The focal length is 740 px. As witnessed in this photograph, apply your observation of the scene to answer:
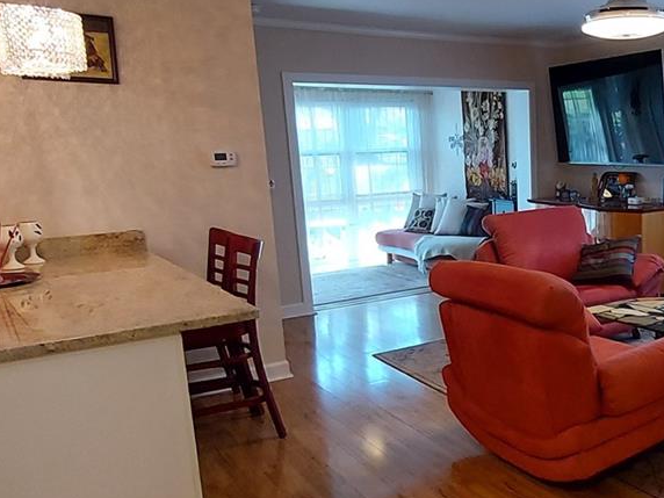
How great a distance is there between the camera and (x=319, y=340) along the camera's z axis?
5.53 metres

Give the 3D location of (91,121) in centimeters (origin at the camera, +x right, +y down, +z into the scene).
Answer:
(-105, -59, 400)

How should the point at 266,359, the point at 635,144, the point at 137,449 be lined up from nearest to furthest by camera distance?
the point at 137,449 → the point at 266,359 → the point at 635,144

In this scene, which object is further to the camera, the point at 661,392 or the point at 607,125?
the point at 607,125

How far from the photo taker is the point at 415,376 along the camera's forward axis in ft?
14.4

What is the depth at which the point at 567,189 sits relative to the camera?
6.99m

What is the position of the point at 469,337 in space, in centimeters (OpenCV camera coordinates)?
(57, 36, 299)

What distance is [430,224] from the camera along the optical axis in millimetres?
8285

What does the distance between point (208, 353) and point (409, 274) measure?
403 centimetres

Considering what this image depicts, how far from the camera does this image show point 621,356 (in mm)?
2564

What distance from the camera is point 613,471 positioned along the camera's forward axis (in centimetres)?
280

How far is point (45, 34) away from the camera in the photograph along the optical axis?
9.40 feet

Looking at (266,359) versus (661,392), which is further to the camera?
(266,359)

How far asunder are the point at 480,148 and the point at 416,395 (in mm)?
5076

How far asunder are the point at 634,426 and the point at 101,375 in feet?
5.98

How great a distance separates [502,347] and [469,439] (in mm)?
776

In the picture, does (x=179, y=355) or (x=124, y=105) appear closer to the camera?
(x=179, y=355)

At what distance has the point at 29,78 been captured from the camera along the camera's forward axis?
12.6 feet

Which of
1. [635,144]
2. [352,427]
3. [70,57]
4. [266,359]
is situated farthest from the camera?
[635,144]

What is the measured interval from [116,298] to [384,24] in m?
4.02

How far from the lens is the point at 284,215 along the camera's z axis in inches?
250

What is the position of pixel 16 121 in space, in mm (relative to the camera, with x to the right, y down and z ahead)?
(-1321, -556, 3907)

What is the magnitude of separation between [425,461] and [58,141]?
89.4 inches
